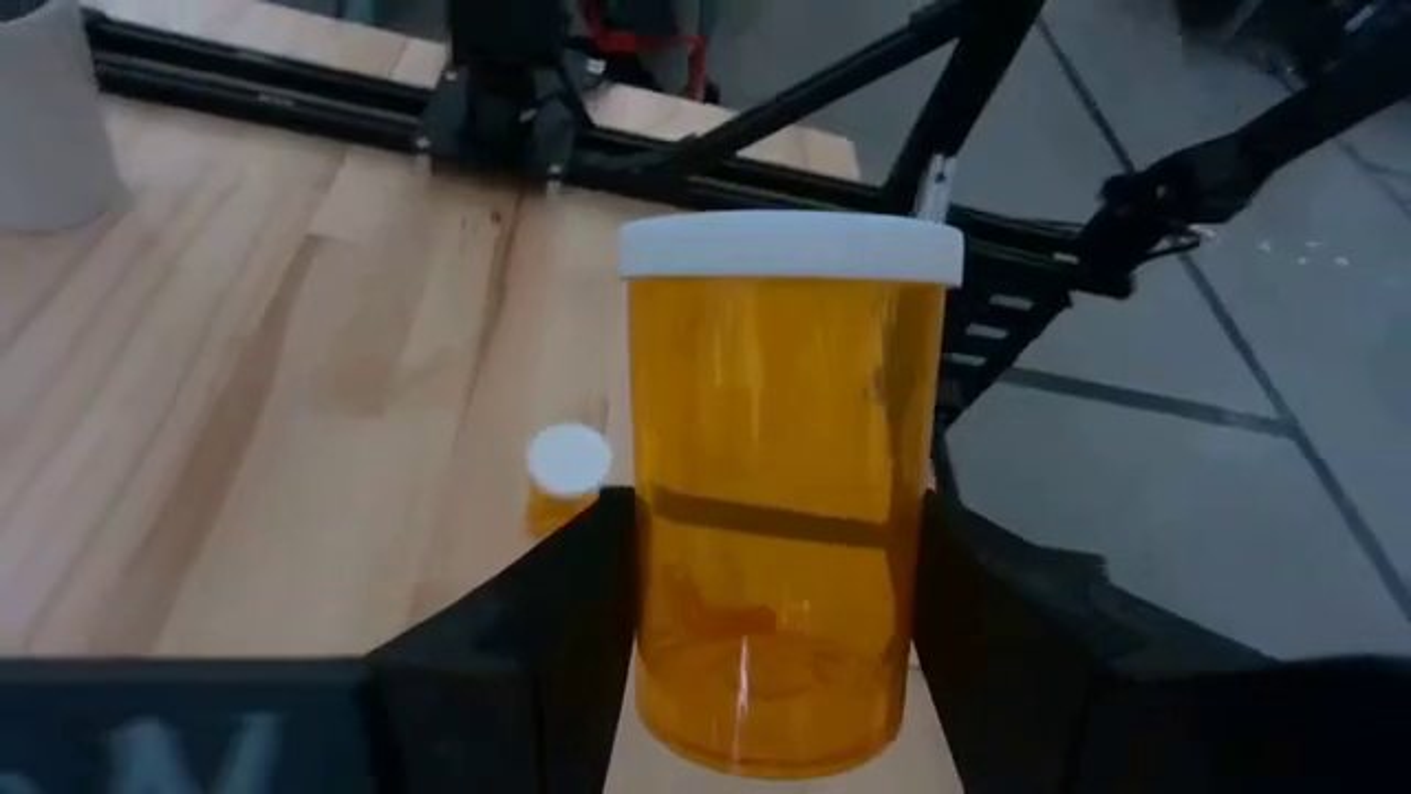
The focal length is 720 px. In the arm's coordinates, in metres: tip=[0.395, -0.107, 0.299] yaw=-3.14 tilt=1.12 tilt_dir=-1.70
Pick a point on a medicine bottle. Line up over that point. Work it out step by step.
Medicine bottle: at (777, 477)
Spot straight below the gripper: (776, 528)
Gap right in the image ≈ -0.008 m
Gap up in the image ≈ -0.007 m, after correcting for the viewing angle (in raw pixels, the point is above the landing spot)
Image right, in the arm's axes = (cos(yaw), sin(yaw)) = (cos(-3.14), sin(-3.14)) = (-1.000, -0.002)
Image up, in the arm's axes = (-sin(yaw), cos(yaw)) = (0.002, -1.000)
Move = gap right × image right + gap up × image up = -0.008 × (-1.000, -0.002) + (-0.007) × (0.002, -1.000) = (0.008, 0.007) m
Goal = tip + move = (0.395, -0.107) + (0.008, 0.007) = (0.403, -0.100) m
Length of the move = √(0.008² + 0.007²) = 0.011 m
Lined up already (within 0.02 m)? 0.011 < 0.02, so yes
